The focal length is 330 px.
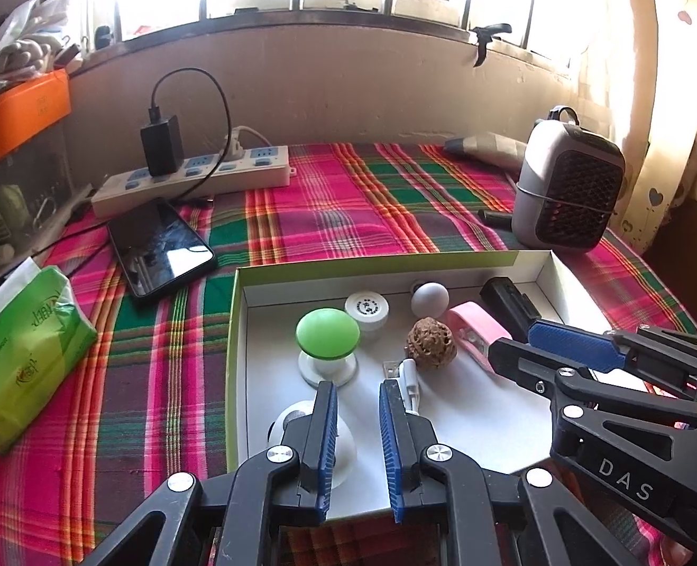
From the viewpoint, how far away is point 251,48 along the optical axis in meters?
0.37

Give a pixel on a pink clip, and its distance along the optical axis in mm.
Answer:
(474,332), 187 mm

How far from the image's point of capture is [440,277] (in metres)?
0.23

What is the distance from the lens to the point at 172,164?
32.4 cm

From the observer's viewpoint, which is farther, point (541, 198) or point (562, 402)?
point (541, 198)

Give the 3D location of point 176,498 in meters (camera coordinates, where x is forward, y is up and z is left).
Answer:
(0.055, -0.048, 0.040)

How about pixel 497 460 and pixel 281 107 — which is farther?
pixel 281 107

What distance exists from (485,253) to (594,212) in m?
0.16

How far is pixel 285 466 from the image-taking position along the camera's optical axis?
70 mm

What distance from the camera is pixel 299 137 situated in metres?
0.48

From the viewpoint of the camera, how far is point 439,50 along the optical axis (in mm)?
422

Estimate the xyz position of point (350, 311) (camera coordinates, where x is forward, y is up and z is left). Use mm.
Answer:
(192, -17, -1)

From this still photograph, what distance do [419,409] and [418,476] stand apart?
0.10 metres

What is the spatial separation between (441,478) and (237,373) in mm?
118

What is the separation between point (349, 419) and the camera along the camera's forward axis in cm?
16.0

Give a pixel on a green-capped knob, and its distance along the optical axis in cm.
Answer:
(328, 333), 16.4 cm

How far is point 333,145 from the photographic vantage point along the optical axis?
0.46 meters

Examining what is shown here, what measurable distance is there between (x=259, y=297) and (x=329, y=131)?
1.250ft

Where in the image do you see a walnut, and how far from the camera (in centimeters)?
[431, 343], 17.0 centimeters

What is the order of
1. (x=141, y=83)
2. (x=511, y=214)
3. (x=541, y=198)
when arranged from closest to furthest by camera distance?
(x=541, y=198)
(x=511, y=214)
(x=141, y=83)
